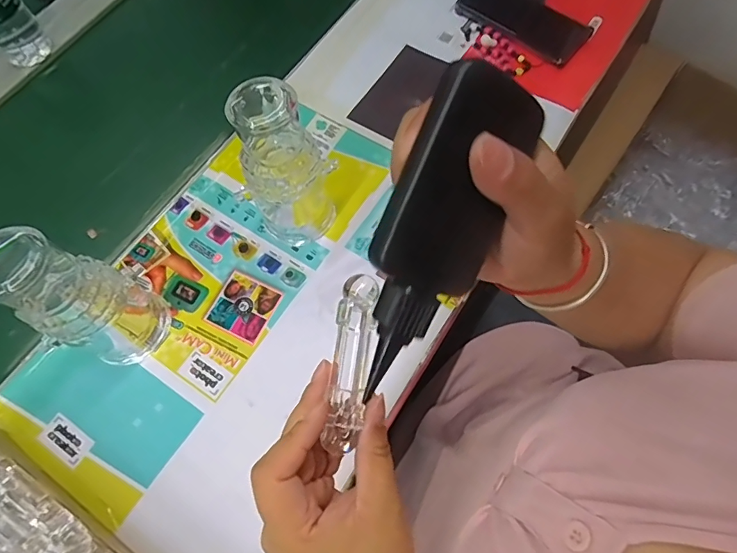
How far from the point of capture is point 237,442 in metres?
0.426

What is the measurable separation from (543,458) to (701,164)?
726 mm

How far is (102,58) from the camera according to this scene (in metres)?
0.639

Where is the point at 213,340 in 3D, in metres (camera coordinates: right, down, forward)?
(-0.155, 0.064, 0.458)

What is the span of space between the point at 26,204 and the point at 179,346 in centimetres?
30.0

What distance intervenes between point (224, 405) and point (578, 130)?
854 millimetres

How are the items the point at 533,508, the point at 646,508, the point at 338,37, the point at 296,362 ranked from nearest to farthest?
the point at 646,508, the point at 533,508, the point at 296,362, the point at 338,37

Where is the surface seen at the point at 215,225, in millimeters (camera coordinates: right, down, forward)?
(-168, -56, 505)

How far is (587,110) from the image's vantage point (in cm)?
87.6

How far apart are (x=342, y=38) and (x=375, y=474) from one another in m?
0.594

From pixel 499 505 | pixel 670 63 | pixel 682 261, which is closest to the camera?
pixel 499 505

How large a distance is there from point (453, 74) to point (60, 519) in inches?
16.67

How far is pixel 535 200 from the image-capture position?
18.9 cm

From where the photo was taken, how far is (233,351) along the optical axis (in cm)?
45.2

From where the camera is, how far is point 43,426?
42.9 centimetres

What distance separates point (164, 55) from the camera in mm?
653

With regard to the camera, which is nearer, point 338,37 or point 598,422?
point 598,422

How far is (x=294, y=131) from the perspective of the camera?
380 mm

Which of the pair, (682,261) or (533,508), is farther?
(682,261)

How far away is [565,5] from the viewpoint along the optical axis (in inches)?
23.80

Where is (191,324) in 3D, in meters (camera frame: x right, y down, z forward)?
(-0.180, 0.049, 0.464)

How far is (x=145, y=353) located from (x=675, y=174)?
841 millimetres
